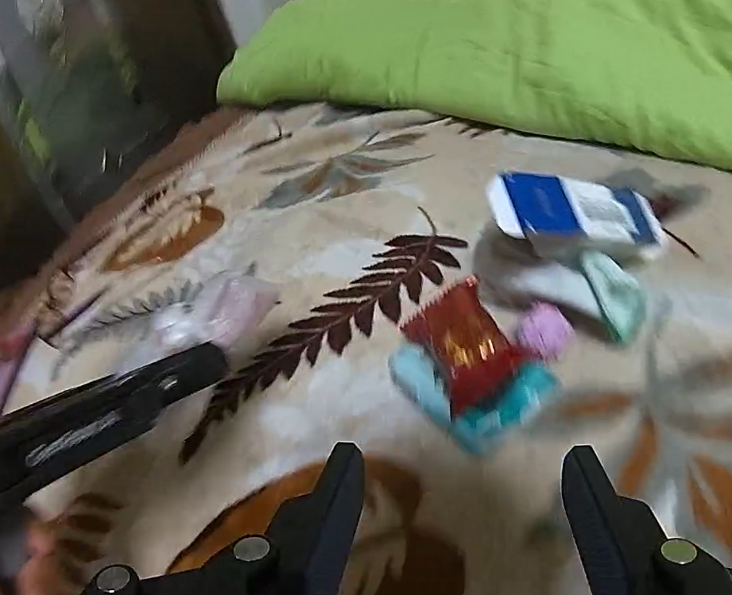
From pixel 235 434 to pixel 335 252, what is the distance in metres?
0.153

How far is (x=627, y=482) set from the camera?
0.605 feet

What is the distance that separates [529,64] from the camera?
0.407 m

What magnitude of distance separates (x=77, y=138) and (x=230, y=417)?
0.906 meters

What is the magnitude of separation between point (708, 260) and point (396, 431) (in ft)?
0.740

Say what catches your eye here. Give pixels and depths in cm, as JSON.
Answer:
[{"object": "blue-and-white box", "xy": [574, 210], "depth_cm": 21.6}, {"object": "bag", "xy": [215, 313], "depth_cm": 22.7}, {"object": "red wrapper", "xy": [466, 337], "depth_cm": 22.2}, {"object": "green quilt", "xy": [629, 3], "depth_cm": 36.7}]

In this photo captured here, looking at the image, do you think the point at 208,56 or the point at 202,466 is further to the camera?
the point at 208,56

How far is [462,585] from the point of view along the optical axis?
174mm

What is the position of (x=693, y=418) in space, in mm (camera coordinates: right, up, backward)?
(157, -58, -192)

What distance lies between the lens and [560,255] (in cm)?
23.4

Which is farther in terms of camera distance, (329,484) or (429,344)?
(429,344)

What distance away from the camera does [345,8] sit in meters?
0.532

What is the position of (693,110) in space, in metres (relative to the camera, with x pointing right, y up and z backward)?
(0.269, 0.168, -0.326)

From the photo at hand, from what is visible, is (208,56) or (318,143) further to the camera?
(208,56)

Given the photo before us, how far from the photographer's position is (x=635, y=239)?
0.754 feet

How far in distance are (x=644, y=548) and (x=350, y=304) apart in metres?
0.265

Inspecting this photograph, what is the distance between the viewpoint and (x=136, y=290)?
42.9cm

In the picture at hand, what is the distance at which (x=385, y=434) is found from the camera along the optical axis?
0.245 metres
